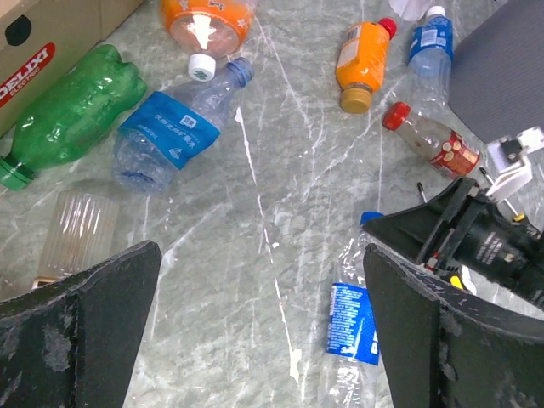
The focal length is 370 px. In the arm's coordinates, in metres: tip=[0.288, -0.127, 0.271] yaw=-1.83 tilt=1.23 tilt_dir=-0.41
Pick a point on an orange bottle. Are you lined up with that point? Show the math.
Orange bottle: at (362, 57)
Spot straight below the gripper: (171, 294)
Error right in the image ≈ 0.208 m
Error up in the image ≈ 0.311 m
Image right, in the arm's axes = (cos(yaw), sin(yaw)) = (cos(-1.83), sin(-1.83)) = (-0.256, -0.967)
Image up, in the arm's axes = (-sin(yaw), cos(yaw)) = (0.967, -0.256)
Move = error right × image right + error up × image up = 0.208 × (-0.256, -0.967) + 0.311 × (0.967, -0.256) = (0.247, -0.281) m
New position = tip + move = (0.288, -0.127) + (0.247, -0.281) = (0.535, -0.408) m
Length of the move = √(0.247² + (-0.281)²) = 0.374 m
Lined up (within 0.02 m)? 0.374 ≥ 0.02, so no
